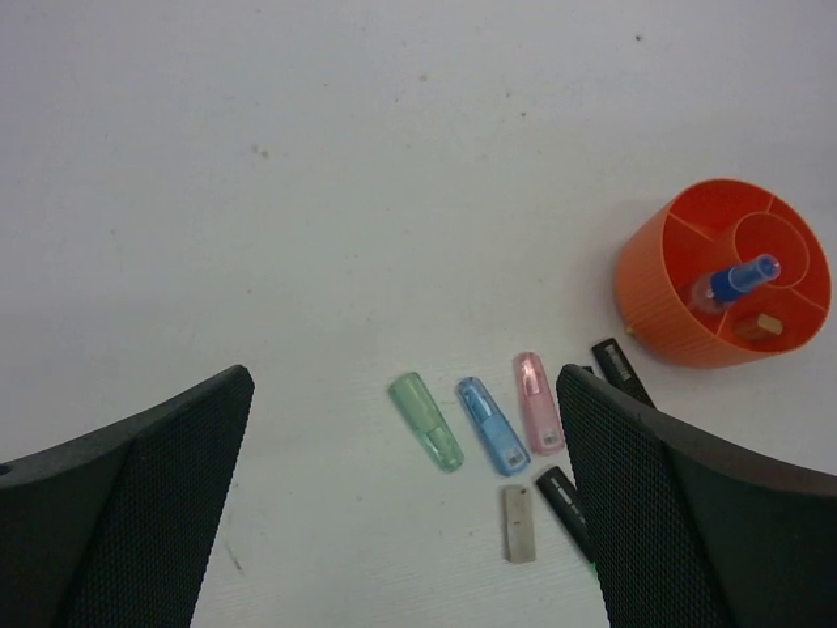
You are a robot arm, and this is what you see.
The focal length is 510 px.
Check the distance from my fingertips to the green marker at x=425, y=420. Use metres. 0.263 metres
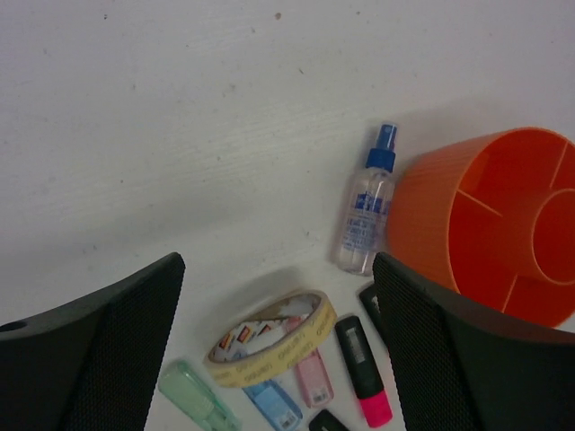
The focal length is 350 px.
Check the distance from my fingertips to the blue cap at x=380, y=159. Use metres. 0.181 metres
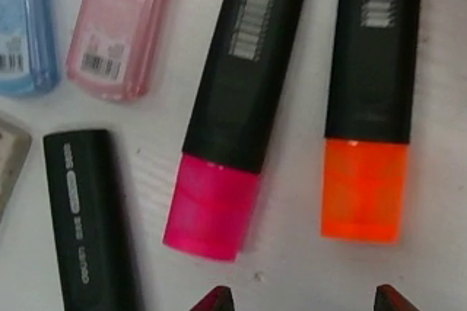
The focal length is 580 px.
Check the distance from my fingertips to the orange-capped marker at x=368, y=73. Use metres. 0.071 metres
